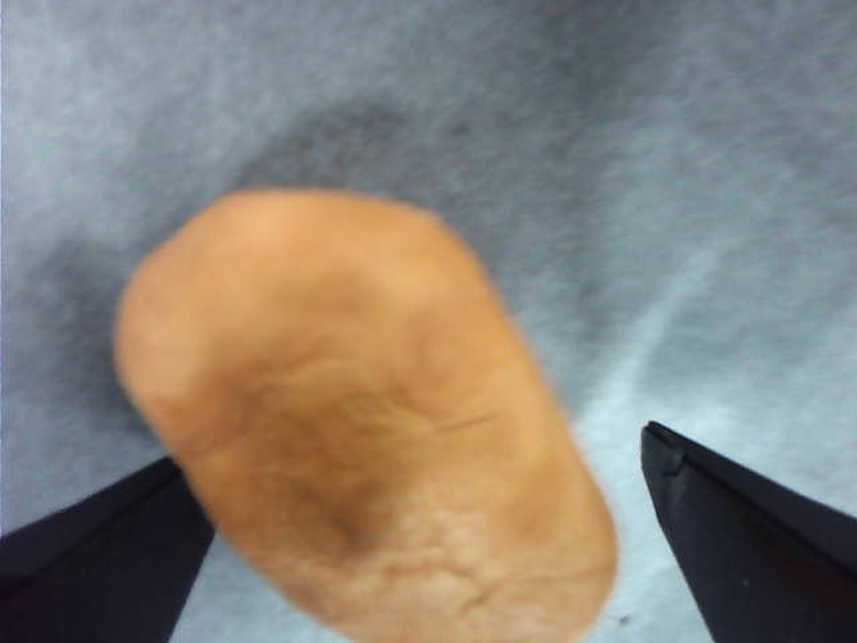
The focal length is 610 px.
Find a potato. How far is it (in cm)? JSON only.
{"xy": [360, 417], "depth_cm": 9.8}
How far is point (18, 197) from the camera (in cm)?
12.1
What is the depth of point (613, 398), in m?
0.165
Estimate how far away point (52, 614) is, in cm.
7.8
